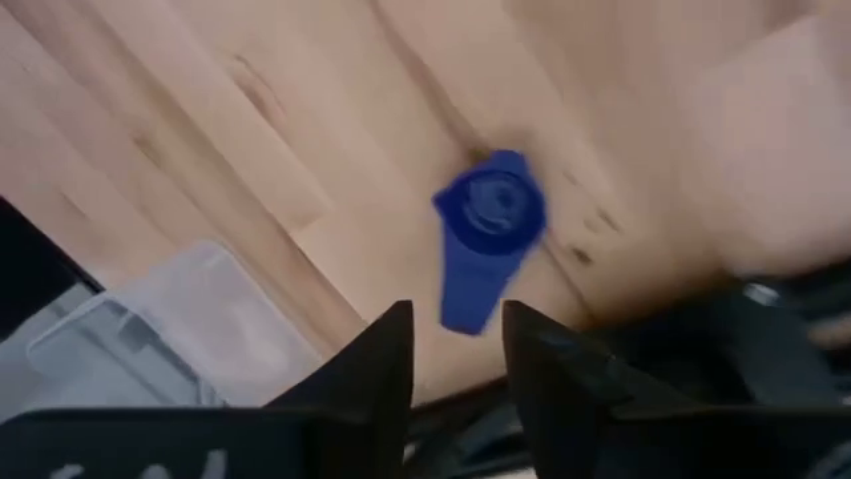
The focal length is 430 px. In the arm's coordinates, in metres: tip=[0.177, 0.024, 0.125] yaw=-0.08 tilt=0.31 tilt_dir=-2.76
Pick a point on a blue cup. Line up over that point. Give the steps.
Blue cup: at (456, 319)
Where the gripper would land: (511, 169)
Offset right in the image ≈ -0.025 m
Offset up in the image ≈ -0.103 m
Image right, in the arm's axes = (cos(yaw), sin(yaw)) = (cos(-0.08), sin(-0.08)) = (0.997, -0.080)
Image up, in the arm's axes = (-sin(yaw), cos(yaw)) = (0.080, 0.997)
Move = offset right · image right + offset up · image up = -0.025 · (0.997, -0.080) + (-0.103) · (0.080, 0.997) = (-0.033, -0.101) m
New position = tip + move = (0.177, 0.024) + (-0.033, -0.101) = (0.144, -0.077) m
Length of the move = √((-0.033)² + (-0.101)²) = 0.106 m
Already lined up (within 0.02 m)? 0.106 ≥ 0.02, so no
